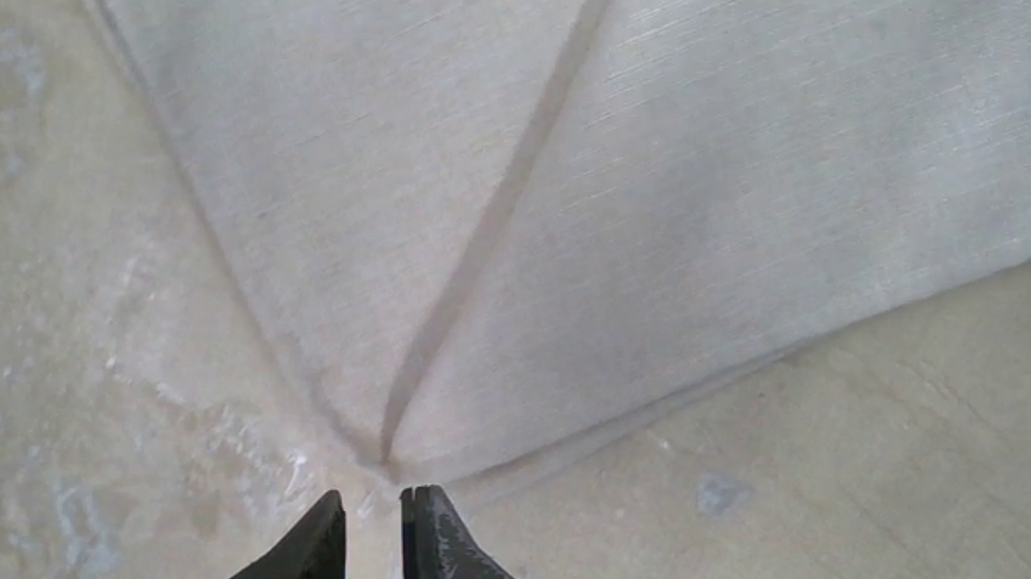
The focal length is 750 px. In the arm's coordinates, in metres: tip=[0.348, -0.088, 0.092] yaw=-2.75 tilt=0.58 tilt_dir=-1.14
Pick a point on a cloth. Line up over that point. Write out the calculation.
Cloth: pixel (574, 171)
Where the gripper would land: (405, 394)
Gap right in the image ≈ 0.047 m
Gap up in the image ≈ 0.065 m
Image right, in the arm's axes = (cos(yaw), sin(yaw)) = (cos(-2.75), sin(-2.75)) = (-0.924, -0.382)
Image up, in the arm's axes = (-sin(yaw), cos(yaw)) = (0.382, -0.924)
Move = gap right * image right + gap up * image up = 0.047 * (-0.924, -0.382) + 0.065 * (0.382, -0.924) = (-0.019, -0.078) m
Target = tip + move = (0.348, -0.088) + (-0.019, -0.078) = (0.329, -0.166) m
Distance to move = sqrt((-0.019)^2 + (-0.078)^2) = 0.080 m
Lined up before moving (within 0.02 m)? 0.080 >= 0.02, so no
